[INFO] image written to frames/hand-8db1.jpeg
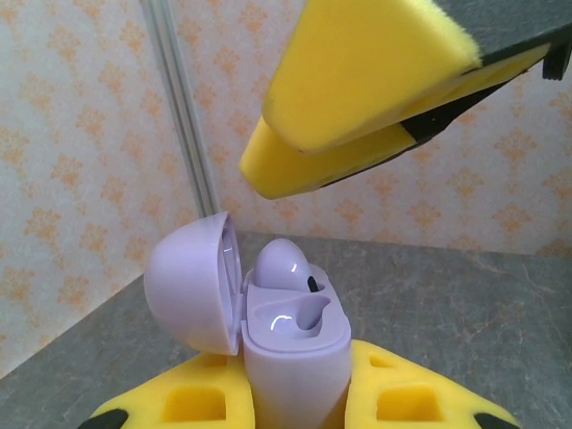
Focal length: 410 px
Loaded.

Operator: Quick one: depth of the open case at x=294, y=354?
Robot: 2.6 inches
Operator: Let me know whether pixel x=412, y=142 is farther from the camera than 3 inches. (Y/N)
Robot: Y
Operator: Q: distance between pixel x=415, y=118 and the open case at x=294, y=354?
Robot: 4.3 inches
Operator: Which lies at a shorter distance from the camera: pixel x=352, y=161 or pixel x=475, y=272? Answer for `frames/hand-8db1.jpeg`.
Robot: Pixel x=352, y=161
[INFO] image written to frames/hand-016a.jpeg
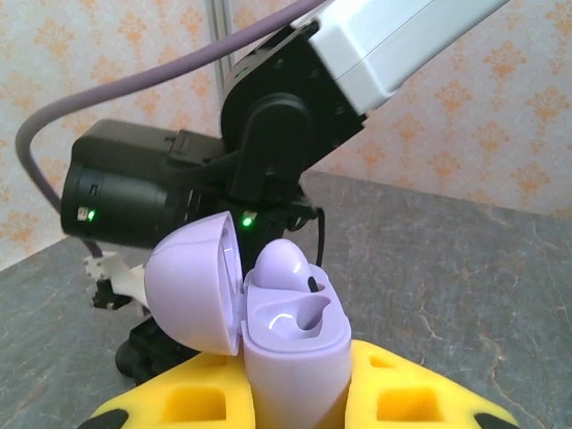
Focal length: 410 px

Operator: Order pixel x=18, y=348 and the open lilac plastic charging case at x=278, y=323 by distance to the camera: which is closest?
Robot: The open lilac plastic charging case at x=278, y=323
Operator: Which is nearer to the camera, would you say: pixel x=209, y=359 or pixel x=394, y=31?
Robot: Pixel x=209, y=359
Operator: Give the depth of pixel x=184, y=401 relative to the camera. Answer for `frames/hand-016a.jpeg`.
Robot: 2.7 inches
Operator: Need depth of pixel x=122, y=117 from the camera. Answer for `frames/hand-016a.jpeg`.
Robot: 28.9 inches
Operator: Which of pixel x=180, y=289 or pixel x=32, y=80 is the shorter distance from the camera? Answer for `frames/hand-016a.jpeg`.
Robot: Pixel x=180, y=289
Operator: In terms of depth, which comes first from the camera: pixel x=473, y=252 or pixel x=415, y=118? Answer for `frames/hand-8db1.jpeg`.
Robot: Pixel x=415, y=118
